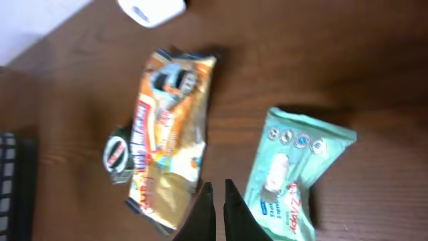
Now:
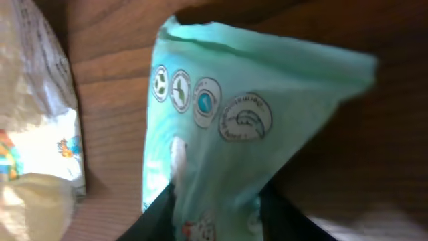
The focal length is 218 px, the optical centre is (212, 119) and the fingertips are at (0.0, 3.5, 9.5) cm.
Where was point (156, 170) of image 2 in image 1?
[263, 170]
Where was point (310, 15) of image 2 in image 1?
[338, 118]
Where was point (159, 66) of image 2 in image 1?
[274, 126]
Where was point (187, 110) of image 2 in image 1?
[290, 143]
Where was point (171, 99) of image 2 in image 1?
[280, 139]
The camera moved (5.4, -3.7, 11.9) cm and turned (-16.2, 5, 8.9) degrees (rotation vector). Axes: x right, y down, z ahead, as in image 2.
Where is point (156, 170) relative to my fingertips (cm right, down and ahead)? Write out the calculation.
In image 1: (263, 170)
Lens distortion: small
Corrected for the turn = (263, 170) rotated by (16.2, -5, -8.9) degrees = (245, 101)
Disparity in x = 245 − 156 = 89 px
Pixels from centre = 245 − 212 = 33 px
Depth = (focal length × move right − pixels from centre × move ahead) / disparity = (218 × 5.4 − 33 × 11.9) / 89 = (1177.2 − 392.7) / 89 = 784.5 / 89 = 8.8 cm
Right of the camera = (x − centre x) × depth / focal length = (156 − 212) × 8.8 / 218 = -2.3 cm
Down from the camera = (y − centre y) × depth / focal length = (170 − 119) × 8.8 / 218 = 2.1 cm
From the fingertips = (right, down, depth) − fingertips = (-2.3, 2.1, 8.8) − (0.0, 3.5, 9.5) = (-2.3, -1.4, -0.7) cm
If I closed now, would that point be between the fingertips? maybe
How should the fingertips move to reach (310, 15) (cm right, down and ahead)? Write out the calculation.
In image 1: (338, 118)
Lens distortion: small
Corrected for the turn = (338, 118) rotated by (16.2, -5, -8.9) degrees = (313, 38)
Disparity in y = 38 − 15 = 23 px
Pixels from centre = 38 − 119 = -81 px
Depth = (focal length × move down − pixels from centre × move ahead) / disparity = (218 × (-3.7) − (-81) × 11.9) / 23 = (-806.6 − (-963.9)) / 23 = 157.3 / 23 = 6.8 cm
Right of the camera = (x − centre x) × depth / focal length = (310 − 212) × 6.8 / 218 = 3.1 cm
Down from the camera = (y − centre y) × depth / focal length = (15 − 119) × 6.8 / 218 = -3.2 cm
From the fingertips = (right, down, depth) − fingertips = (3.1, -3.2, 6.8) − (0.0, 3.5, 9.5) = (3.1, -6.7, -2.7) cm
If I closed now, would that point be between the fingertips? no
